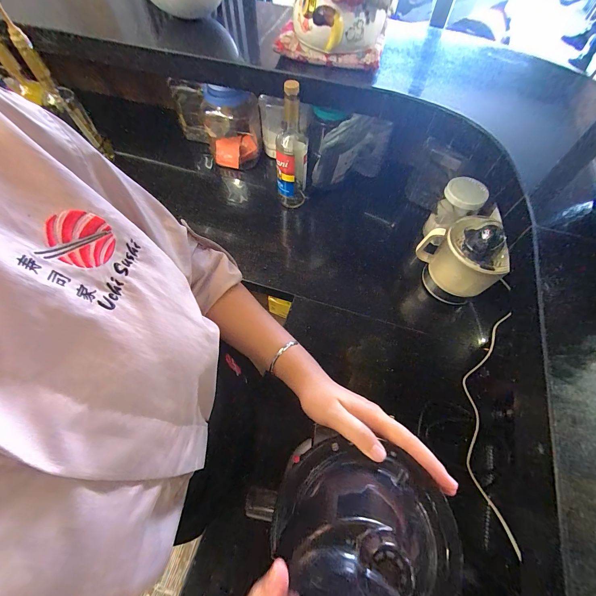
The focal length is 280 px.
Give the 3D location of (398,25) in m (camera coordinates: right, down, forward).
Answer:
(0.253, -0.687, 0.709)

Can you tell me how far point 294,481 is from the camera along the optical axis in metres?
0.338

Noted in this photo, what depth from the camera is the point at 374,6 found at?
52.3 cm

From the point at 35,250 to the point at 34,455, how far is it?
110 mm

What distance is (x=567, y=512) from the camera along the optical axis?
22.7 cm

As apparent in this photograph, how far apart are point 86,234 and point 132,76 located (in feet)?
3.297

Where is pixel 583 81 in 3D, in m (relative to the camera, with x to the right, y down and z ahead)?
(0.664, -0.504, 0.654)

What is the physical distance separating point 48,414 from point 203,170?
1079mm

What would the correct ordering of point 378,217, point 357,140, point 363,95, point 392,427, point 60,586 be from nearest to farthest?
1. point 60,586
2. point 392,427
3. point 363,95
4. point 357,140
5. point 378,217

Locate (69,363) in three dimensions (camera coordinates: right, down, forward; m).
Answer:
(-0.130, 0.038, 0.161)

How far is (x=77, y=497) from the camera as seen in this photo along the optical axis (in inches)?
6.03

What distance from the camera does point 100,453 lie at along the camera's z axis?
165mm

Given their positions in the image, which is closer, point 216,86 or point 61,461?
point 61,461

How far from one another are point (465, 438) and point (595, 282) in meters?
0.334

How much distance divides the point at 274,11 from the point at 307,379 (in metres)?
2.386

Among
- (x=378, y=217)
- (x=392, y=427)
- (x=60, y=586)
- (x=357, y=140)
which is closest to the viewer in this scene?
(x=60, y=586)

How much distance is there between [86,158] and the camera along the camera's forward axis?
0.687 feet

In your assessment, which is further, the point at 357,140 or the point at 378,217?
the point at 378,217

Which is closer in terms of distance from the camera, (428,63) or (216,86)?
(428,63)

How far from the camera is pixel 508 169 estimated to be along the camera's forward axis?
639 mm

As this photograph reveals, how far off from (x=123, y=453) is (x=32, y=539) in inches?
1.90

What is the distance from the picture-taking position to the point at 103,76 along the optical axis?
0.884 metres

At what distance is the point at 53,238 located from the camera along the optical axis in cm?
17.2
